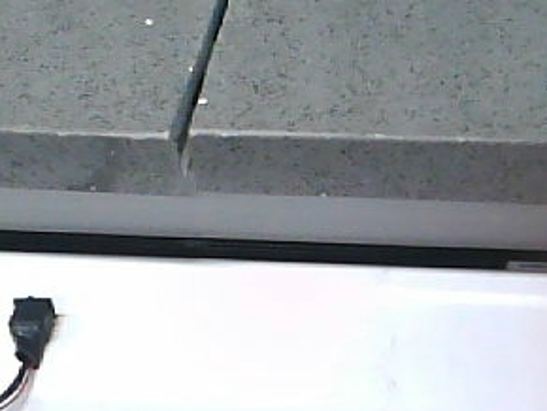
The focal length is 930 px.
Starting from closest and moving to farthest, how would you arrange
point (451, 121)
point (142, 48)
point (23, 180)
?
point (451, 121) → point (23, 180) → point (142, 48)

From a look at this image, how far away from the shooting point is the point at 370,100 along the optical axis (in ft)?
1.594

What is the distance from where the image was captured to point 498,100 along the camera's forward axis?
480mm

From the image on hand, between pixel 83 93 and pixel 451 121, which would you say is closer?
pixel 451 121

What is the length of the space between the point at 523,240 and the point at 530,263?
17 millimetres

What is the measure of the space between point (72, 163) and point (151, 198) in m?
0.051

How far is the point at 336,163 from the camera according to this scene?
0.472 meters

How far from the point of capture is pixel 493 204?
19.43 inches

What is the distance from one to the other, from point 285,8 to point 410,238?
157 millimetres

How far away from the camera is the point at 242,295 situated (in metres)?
0.515

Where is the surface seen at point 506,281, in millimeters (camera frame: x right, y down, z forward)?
(129, 42, 514)

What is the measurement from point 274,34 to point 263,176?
0.329ft

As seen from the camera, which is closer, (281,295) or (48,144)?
(48,144)

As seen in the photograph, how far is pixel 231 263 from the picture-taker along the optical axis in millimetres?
534

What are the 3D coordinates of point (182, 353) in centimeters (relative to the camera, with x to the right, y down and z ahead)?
(-4.8, 7.8, 48.4)

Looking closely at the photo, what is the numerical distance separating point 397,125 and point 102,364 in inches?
7.69

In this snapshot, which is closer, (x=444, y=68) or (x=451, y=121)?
(x=451, y=121)

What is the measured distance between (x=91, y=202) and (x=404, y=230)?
0.579 feet

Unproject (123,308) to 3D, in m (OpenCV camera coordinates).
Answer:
(-0.083, 0.057, 0.511)

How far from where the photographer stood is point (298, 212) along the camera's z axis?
51.4cm

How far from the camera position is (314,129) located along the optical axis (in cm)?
46.9

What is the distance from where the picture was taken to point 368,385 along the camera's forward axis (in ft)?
1.517

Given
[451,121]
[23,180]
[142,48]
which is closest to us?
[451,121]
